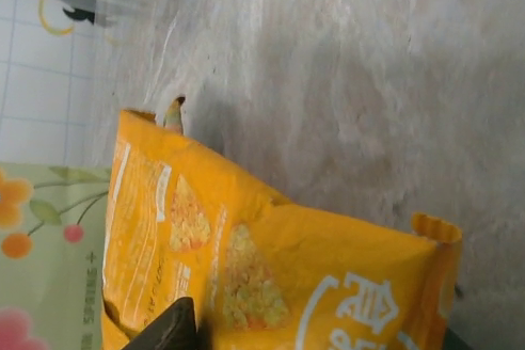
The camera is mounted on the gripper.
To bring the tool in line with the green packet located at (22, 226), nudge it left.
The yellow packet located at (321, 306) sits 31 mm from the gripper's fingertips.
Moving straight along its axis, the tool tip reaches the level of the green packet located at (22, 226) after 155 mm.
